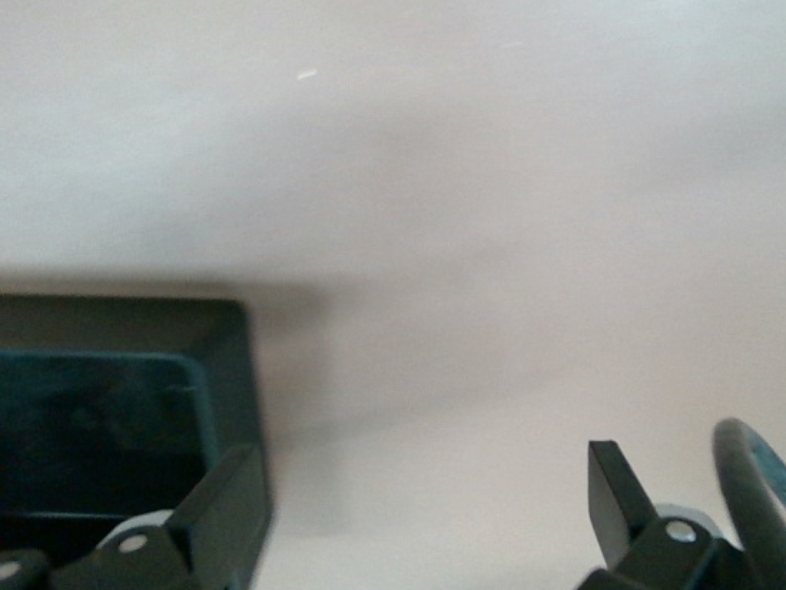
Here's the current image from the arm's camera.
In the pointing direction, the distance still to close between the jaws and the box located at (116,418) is 26 cm.
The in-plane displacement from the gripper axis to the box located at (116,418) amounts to 26 cm left and 11 cm down.
